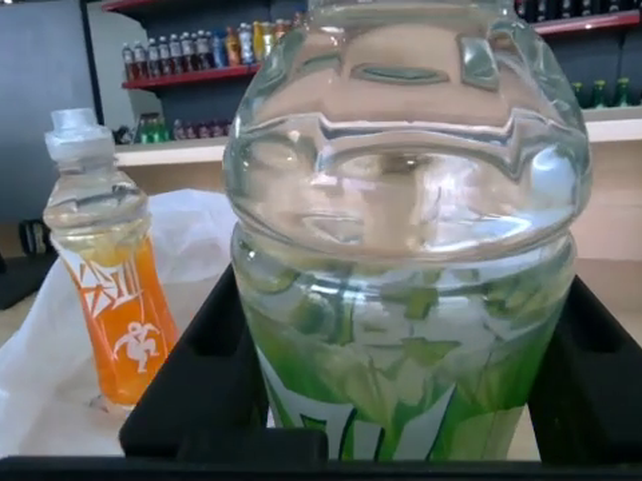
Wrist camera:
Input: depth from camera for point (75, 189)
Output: It's 33.4 centimetres away.
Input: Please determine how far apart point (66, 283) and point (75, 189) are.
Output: About 13.5 centimetres, straight-line.
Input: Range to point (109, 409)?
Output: Approximately 37.3 centimetres.
